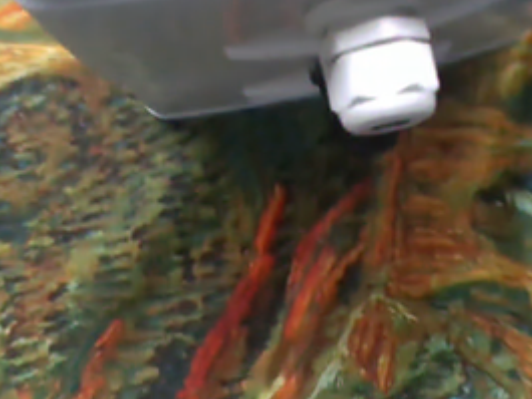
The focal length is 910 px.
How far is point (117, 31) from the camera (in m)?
0.239
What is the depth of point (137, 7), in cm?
22.2
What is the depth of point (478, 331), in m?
0.386
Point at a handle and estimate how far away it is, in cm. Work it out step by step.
Location: (378, 81)
Edge pixels: (367, 21), (392, 131)
Apparent size = √((392 − 367)² + (131 − 21)²) = 113 px
Physical size ≈ 2.8 cm
Depth = focal length × physical size ÷ apparent size = 910 × 2.8 ÷ 113 = 22.5 cm
